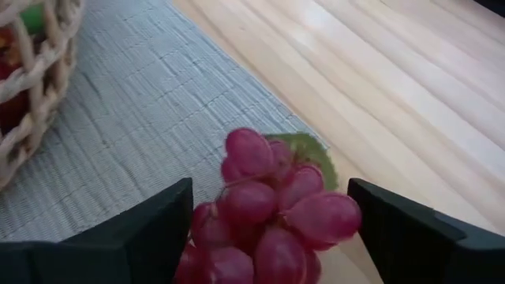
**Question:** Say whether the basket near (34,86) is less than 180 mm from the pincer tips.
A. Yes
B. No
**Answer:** A

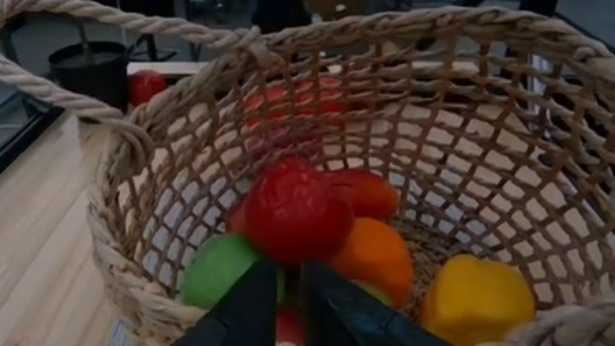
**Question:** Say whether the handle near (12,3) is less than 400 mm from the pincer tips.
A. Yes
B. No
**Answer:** A

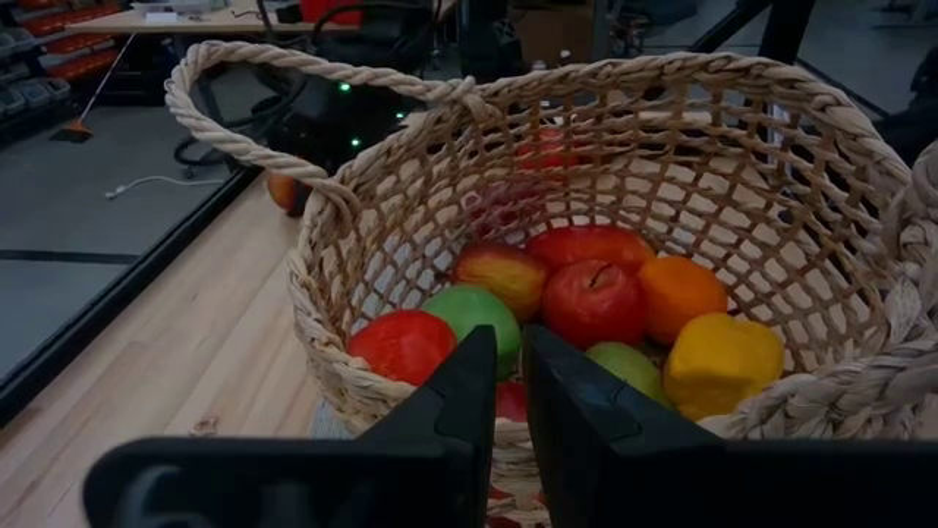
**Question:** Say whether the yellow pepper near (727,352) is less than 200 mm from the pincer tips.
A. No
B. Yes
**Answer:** A

